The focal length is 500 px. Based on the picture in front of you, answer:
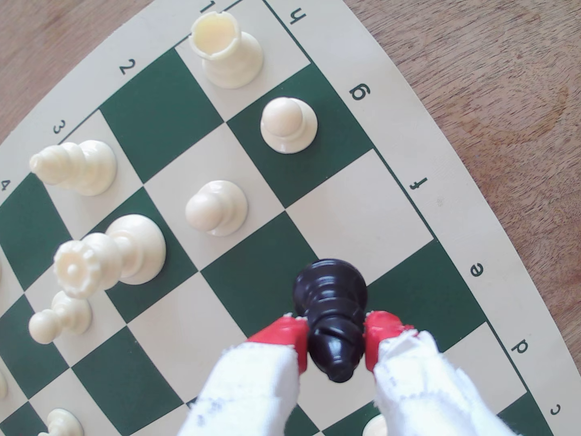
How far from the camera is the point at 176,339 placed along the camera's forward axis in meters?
0.18

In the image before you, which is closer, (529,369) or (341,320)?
(341,320)

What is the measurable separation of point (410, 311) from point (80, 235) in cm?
13.0

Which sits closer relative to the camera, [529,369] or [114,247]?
[114,247]

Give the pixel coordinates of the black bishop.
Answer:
(330, 310)

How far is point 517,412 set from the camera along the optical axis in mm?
171

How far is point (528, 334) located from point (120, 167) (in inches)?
6.67

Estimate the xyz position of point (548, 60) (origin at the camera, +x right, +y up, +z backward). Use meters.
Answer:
(0.102, 0.064, -0.167)

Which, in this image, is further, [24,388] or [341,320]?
[24,388]

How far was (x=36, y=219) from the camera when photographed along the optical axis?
0.18 meters

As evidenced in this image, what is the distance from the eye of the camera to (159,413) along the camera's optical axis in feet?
0.59

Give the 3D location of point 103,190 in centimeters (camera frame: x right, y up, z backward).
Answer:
(-7.2, 1.1, -17.7)

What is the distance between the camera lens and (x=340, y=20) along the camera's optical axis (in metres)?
0.17

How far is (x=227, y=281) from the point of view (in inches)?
6.97

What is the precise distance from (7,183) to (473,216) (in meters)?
0.19

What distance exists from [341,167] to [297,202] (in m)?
0.02

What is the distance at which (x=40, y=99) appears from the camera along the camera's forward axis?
0.594 ft

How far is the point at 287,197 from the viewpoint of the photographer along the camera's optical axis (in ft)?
0.57
